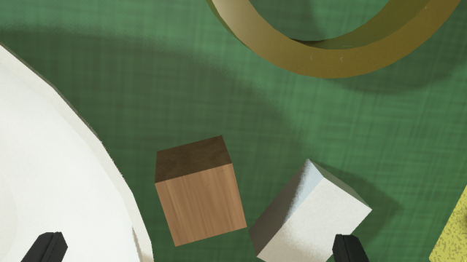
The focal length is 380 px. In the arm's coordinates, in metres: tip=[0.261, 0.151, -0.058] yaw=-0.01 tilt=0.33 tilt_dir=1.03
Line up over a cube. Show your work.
Cube: pixel (198, 191)
Going straight down, the gripper lands at: (191, 176)
Offset right in the image ~ 0.002 m
Offset up in the image ~ -0.005 m
Image right, in the arm's axes = (cos(yaw), sin(yaw)) = (cos(-0.01), sin(-0.01)) = (1.000, -0.010)
Image up, in the arm's axes = (-sin(yaw), cos(yaw)) = (0.010, 1.000)
Move = offset right * image right + offset up * image up = 0.002 * (1.000, -0.010) + (-0.005) * (0.010, 1.000) = (0.002, -0.005) m
Target = tip + move = (0.261, 0.151) + (0.002, -0.005) = (0.263, 0.146) m
Length of the move = sqrt(0.002**2 + (-0.005)**2) = 0.005 m
Already lined up (within 0.02 m)? 0.005 < 0.02, so yes
